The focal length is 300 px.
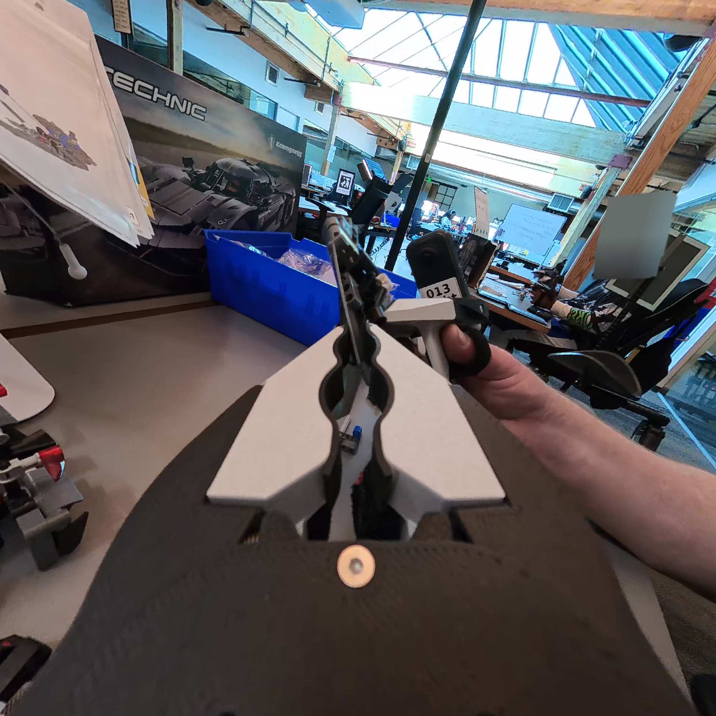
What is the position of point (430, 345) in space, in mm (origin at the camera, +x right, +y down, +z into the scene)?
(47, -8, 197)

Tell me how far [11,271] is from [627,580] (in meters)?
0.667

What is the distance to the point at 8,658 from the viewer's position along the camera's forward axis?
118mm

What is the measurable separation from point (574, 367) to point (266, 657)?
536mm

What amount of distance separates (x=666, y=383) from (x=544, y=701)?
14.982 ft

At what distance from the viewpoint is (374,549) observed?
51 millimetres

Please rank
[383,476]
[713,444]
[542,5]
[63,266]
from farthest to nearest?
[542,5] > [713,444] > [63,266] > [383,476]

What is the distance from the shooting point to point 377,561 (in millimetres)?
50

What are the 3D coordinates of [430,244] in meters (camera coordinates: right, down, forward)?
(0.070, -0.109, 0.289)

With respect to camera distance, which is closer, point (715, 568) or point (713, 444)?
point (715, 568)

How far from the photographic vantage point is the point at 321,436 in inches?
3.04

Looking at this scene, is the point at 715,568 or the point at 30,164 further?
the point at 715,568

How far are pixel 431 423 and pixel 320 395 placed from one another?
3.3cm

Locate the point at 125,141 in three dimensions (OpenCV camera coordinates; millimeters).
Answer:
(-221, -207, 286)

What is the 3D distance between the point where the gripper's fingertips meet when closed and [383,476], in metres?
0.093

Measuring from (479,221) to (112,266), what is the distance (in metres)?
2.079

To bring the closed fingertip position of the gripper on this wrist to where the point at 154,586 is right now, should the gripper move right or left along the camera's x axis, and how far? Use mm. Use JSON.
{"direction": "left", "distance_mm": 34}

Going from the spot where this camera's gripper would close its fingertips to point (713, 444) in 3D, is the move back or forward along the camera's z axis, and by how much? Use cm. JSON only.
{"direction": "forward", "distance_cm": 232.8}

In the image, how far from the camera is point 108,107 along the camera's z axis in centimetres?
27.8

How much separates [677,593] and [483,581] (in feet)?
6.101

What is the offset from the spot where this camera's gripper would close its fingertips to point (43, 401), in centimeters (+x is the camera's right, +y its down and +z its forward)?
(-24.5, 4.9, 8.2)

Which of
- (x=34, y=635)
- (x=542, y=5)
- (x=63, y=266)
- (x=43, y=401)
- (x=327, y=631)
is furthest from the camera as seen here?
(x=542, y=5)

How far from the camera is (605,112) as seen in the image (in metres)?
4.845

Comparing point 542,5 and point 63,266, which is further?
point 542,5

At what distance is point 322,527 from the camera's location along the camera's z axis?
0.213m

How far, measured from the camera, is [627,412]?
8.427 ft

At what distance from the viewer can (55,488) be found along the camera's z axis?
0.525ft
